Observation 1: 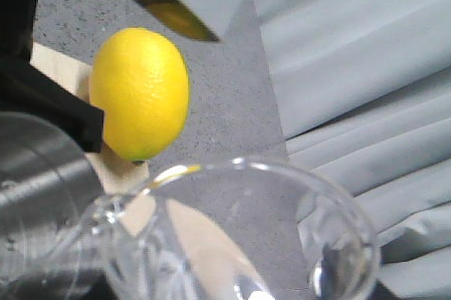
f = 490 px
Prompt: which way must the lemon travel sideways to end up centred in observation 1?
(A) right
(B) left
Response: A

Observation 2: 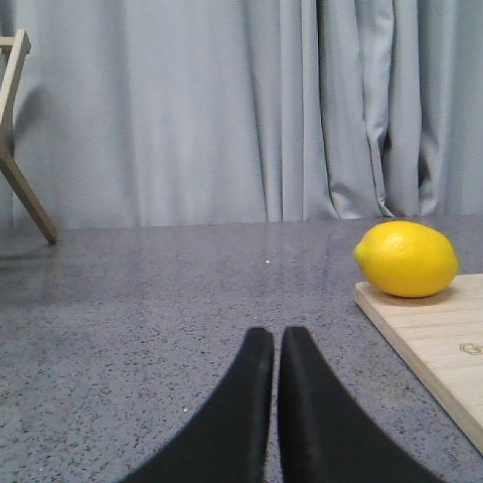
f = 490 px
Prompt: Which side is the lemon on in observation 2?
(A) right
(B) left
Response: A

